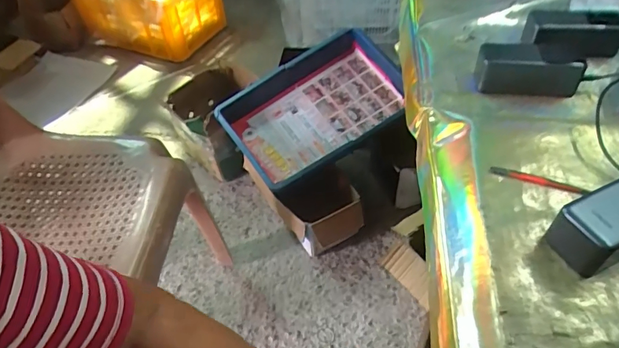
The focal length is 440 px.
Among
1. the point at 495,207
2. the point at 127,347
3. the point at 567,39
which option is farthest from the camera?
the point at 567,39

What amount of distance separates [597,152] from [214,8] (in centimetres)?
127.7

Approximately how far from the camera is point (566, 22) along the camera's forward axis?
0.614 meters

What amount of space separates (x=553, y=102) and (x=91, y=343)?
0.594 m

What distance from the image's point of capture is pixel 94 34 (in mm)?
1503

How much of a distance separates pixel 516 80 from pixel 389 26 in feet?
3.170

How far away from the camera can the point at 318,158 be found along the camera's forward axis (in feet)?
3.228

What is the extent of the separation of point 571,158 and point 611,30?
0.247 m

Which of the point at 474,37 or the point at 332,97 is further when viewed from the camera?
the point at 332,97

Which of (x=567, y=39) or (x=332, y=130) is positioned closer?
(x=567, y=39)

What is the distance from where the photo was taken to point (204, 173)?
1228 millimetres

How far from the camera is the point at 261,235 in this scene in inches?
42.23

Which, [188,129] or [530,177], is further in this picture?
[188,129]

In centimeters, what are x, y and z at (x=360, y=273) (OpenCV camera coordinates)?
(11.7, 22.7, 100.0)

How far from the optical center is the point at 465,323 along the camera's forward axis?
0.388 meters

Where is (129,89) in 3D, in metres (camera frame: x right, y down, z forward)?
(-0.624, -0.295, 1.525)

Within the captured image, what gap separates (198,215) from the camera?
0.816m

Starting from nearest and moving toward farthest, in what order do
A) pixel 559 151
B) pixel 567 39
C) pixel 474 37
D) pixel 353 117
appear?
pixel 559 151 < pixel 567 39 < pixel 474 37 < pixel 353 117

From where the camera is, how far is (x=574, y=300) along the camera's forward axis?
38.6cm

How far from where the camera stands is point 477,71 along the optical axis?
604 mm

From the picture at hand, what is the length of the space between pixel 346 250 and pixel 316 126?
0.308m

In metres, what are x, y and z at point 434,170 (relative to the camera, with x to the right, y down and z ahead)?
(0.151, -0.005, 0.531)

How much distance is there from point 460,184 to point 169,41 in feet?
4.100
